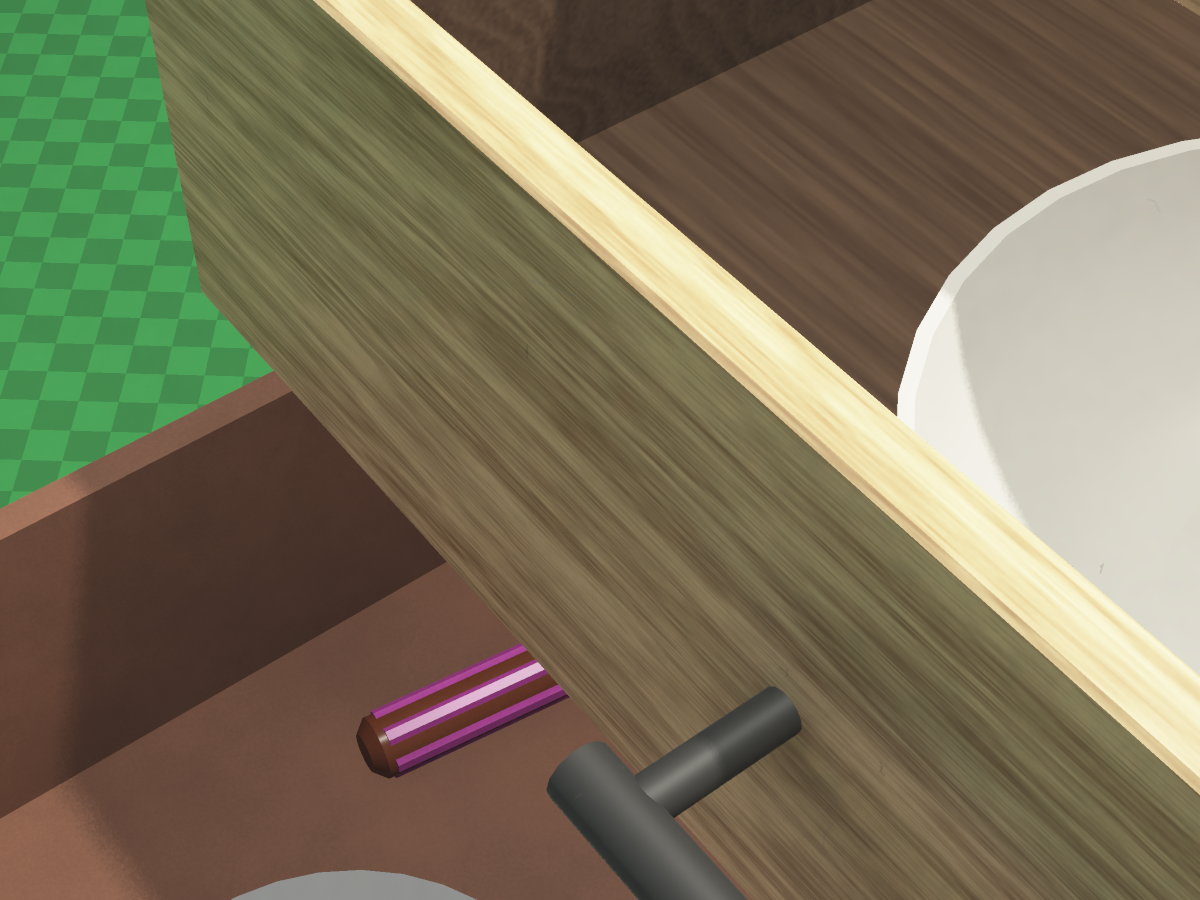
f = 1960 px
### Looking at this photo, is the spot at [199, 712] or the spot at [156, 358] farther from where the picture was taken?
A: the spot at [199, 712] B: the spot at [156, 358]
B: the spot at [156, 358]

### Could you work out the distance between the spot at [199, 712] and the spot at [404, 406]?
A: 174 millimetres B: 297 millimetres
A: 174 millimetres

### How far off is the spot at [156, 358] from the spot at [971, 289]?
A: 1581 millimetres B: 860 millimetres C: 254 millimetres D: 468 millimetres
D: 468 millimetres

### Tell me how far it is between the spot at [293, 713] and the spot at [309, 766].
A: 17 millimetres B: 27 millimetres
A: 17 millimetres

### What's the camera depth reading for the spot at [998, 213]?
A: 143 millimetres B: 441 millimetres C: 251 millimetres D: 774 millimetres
B: 441 millimetres

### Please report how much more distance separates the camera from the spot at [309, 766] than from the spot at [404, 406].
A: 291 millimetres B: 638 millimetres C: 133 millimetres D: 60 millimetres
C: 133 millimetres

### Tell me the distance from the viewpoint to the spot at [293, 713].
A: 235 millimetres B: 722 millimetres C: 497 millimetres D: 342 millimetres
C: 497 millimetres

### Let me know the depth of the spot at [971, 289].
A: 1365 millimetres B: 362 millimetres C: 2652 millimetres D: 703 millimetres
B: 362 millimetres

